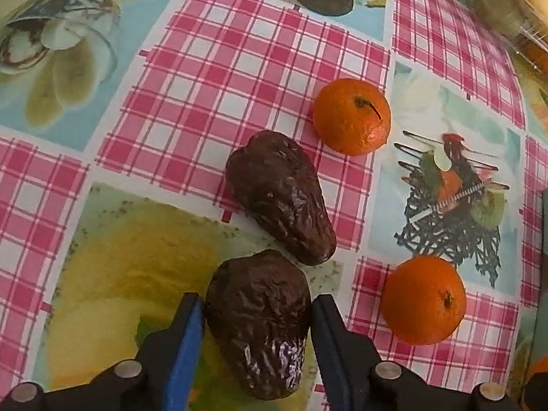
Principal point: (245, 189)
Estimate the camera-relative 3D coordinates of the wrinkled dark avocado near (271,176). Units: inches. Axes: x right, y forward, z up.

0.2, 4.8, 0.4

